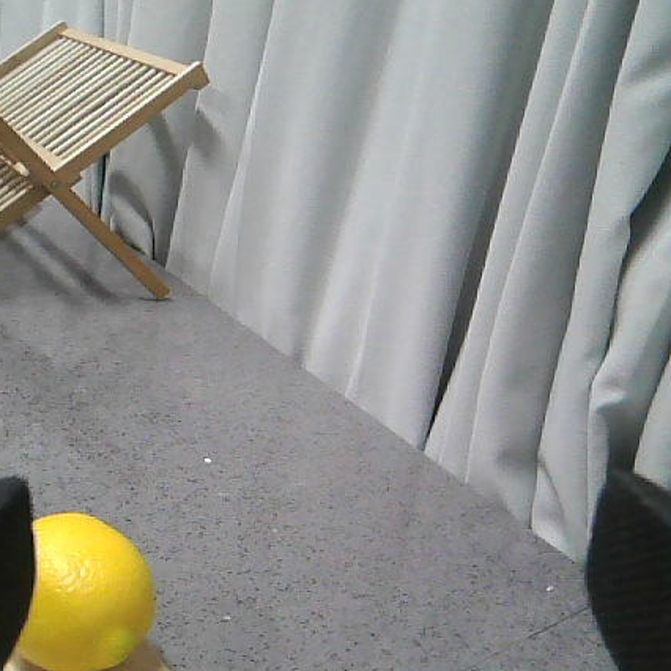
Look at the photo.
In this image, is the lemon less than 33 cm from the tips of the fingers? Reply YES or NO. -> YES
